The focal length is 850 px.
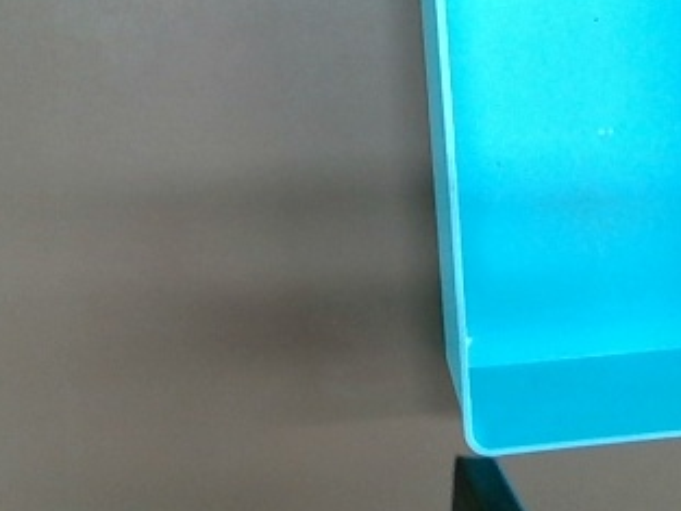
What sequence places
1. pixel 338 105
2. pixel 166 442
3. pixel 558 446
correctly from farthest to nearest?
pixel 166 442 > pixel 338 105 > pixel 558 446

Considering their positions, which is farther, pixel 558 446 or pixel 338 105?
pixel 338 105

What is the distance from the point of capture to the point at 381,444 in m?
0.591

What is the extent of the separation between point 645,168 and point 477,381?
17.5cm

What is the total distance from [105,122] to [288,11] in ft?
0.447

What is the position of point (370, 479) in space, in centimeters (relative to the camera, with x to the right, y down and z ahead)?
(1.9, 15.2, 59.7)

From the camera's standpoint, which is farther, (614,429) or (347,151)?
(347,151)

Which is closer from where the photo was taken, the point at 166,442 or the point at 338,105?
the point at 338,105

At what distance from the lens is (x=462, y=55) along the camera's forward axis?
530 mm

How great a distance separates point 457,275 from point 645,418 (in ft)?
0.468

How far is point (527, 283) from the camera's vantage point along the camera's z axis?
22.45 inches

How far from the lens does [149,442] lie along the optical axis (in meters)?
0.579

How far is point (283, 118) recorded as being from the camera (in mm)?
532

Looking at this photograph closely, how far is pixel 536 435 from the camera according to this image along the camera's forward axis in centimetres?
49.4

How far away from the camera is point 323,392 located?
57.9 centimetres

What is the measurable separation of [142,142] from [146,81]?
0.128 feet

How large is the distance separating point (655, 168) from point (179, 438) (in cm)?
36.2

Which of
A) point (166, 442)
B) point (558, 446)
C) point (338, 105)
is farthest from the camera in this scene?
point (166, 442)

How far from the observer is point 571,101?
0.542 meters

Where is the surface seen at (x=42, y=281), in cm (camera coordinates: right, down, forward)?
(-19.7, 1.7, 54.6)

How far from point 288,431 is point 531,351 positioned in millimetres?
172

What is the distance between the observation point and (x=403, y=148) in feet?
1.779

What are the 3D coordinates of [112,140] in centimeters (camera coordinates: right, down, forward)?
(-14.7, -7.4, 52.7)
